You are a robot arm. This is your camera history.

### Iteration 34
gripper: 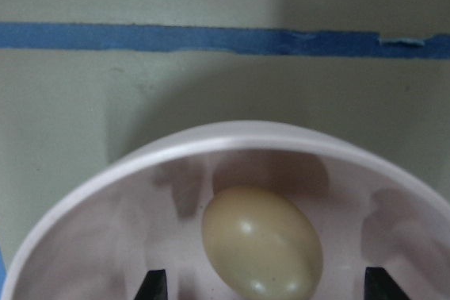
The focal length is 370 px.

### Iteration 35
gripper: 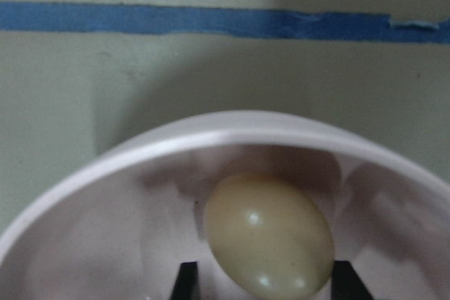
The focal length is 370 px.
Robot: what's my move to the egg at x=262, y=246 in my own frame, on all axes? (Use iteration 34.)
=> left by 2 mm / up by 24 mm / back by 20 mm
